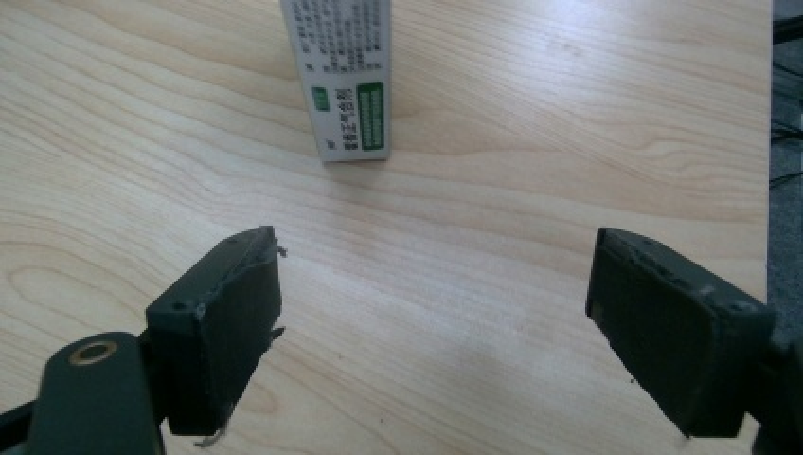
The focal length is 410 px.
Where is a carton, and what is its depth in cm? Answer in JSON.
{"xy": [341, 80], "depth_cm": 12.3}
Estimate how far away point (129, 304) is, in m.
0.138
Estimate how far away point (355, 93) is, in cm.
12.9
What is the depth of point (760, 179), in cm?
17.4
